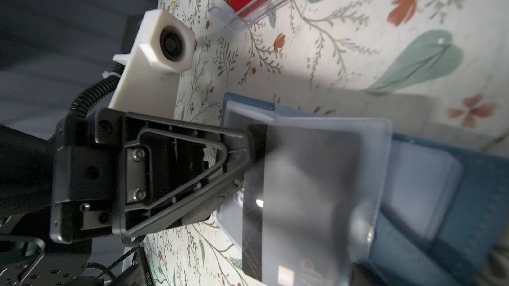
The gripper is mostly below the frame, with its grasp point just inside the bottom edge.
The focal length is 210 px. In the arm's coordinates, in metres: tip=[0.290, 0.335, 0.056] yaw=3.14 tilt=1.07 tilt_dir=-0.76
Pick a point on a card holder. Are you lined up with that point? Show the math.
Card holder: at (464, 202)
Where the gripper would land if it went straight down: (294, 262)
Offset right in the image ≈ 0.069 m
Offset up in the image ≈ 0.031 m
Image right, in the arm's axes = (cos(yaw), sin(yaw)) = (cos(3.14), sin(3.14)) = (-1.000, 0.002)
Image up, in the arm's axes = (-sin(yaw), cos(yaw)) = (-0.002, -1.000)
Move = offset right * image right + offset up * image up = 0.069 * (-1.000, 0.002) + 0.031 * (-0.002, -1.000) = (-0.069, -0.031) m
New position = tip + move = (0.290, 0.335) + (-0.069, -0.031) = (0.221, 0.304) m
Length of the move = sqrt((-0.069)^2 + (-0.031)^2) = 0.076 m
Lined up (within 0.02 m)? 0.076 >= 0.02, so no
